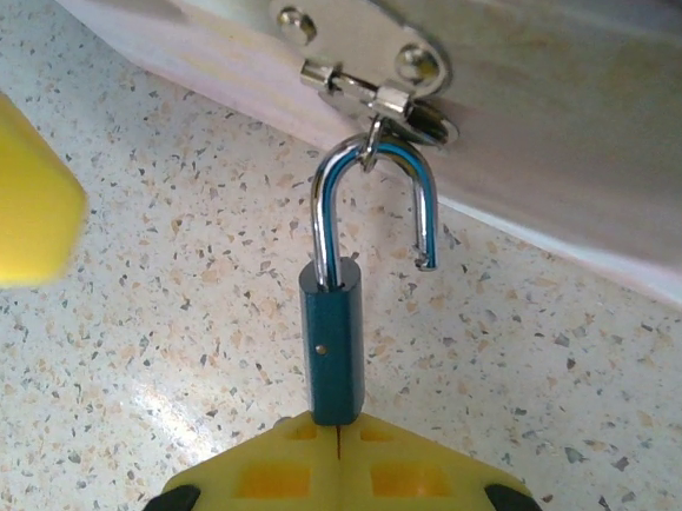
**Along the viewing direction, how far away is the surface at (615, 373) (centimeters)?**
10.8cm

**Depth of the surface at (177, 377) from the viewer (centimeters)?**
13.4cm

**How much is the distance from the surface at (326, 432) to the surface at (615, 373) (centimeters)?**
7.2cm

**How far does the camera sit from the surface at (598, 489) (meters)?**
0.105m

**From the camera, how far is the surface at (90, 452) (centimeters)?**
13.7cm

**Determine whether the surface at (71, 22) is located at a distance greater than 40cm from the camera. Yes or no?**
no

